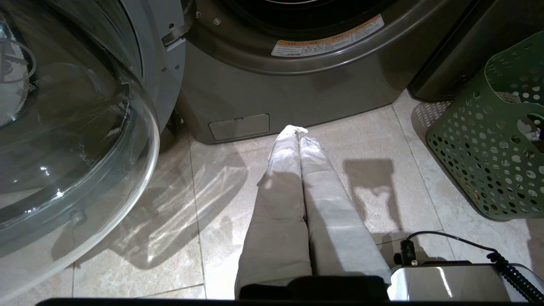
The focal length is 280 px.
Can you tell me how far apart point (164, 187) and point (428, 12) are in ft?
2.483

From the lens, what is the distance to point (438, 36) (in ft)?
2.004

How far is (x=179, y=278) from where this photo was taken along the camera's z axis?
27.55 inches

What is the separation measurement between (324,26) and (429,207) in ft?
1.869

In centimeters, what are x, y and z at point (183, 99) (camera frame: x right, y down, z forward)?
(-19.0, -12.1, 58.4)

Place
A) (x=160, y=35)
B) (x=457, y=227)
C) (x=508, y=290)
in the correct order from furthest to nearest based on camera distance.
(x=457, y=227) → (x=508, y=290) → (x=160, y=35)

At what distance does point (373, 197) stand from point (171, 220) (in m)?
0.567

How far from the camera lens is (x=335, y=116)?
83.1 centimetres

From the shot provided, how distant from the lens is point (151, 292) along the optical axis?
2.253 feet

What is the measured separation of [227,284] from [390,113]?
0.702 meters

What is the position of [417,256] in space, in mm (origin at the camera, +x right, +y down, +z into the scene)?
(379, 261, 722)

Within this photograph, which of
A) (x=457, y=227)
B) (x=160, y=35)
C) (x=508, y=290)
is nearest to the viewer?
(x=160, y=35)

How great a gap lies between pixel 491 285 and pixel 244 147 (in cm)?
66.4

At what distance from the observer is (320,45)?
0.567 metres

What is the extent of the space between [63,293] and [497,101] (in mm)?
1083

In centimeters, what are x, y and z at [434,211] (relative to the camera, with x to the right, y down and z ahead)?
(44.7, 15.4, 76.6)

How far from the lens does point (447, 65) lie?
0.742 m

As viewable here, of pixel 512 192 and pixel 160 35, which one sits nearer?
pixel 160 35

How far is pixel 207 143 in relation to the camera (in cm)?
81.4

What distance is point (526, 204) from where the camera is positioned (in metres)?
0.604

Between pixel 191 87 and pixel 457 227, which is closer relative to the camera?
pixel 191 87

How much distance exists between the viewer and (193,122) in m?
0.685
